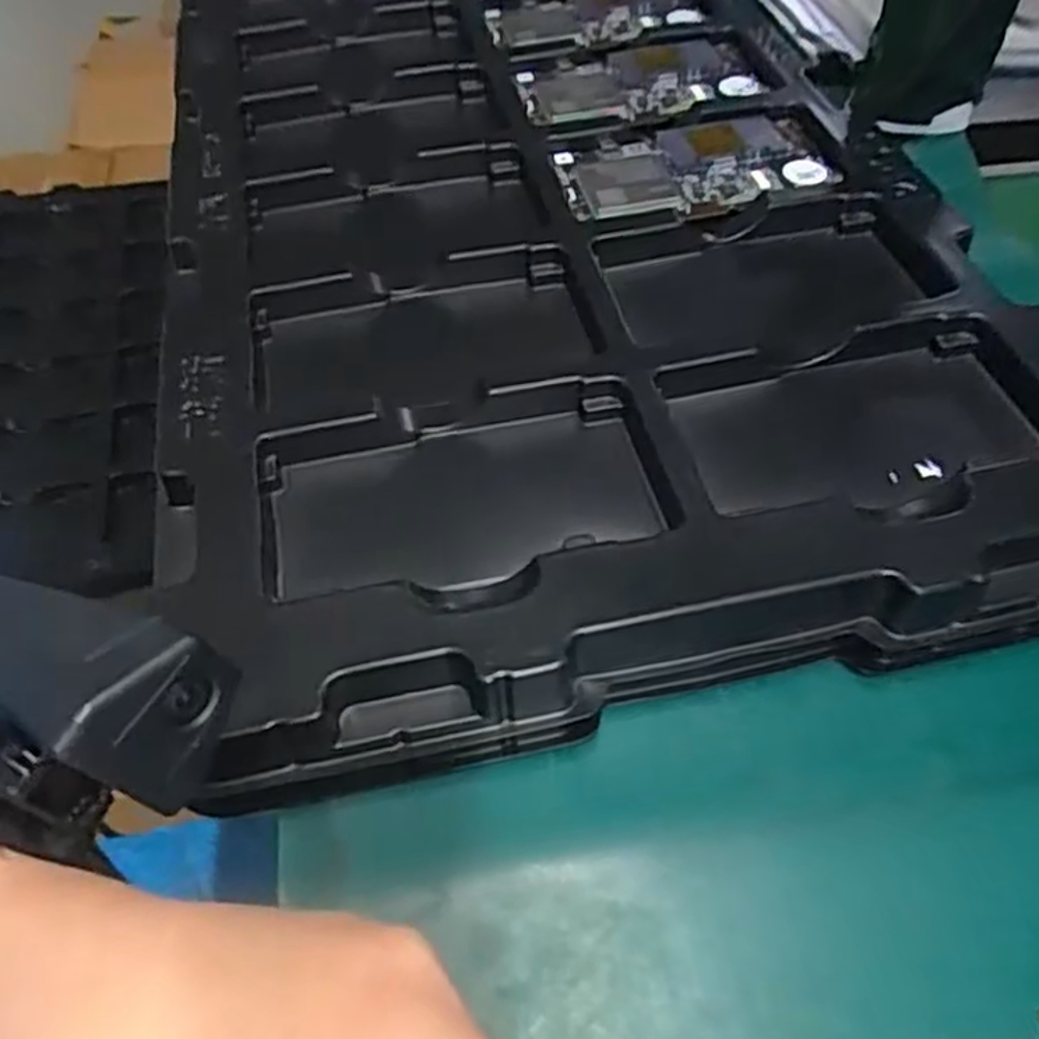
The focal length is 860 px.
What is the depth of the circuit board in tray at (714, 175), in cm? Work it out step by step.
Edge pixels: (563, 193), (817, 148)
Real size ≈ 12.2 cm
Size in the image = √((817 − 563)² + (193 − 148)²) = 258 px
Depth = focal length × real size / size in the image = 860 × 12.2 / 258 = 40.7 cm
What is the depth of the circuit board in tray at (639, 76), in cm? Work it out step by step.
Edge pixels: (521, 100), (749, 68)
Real size ≈ 12.2 cm
Size in the image = √((749 − 521)² + (100 − 68)²) = 230 px
Depth = focal length × real size / size in the image = 860 × 12.2 / 230 = 45.6 cm
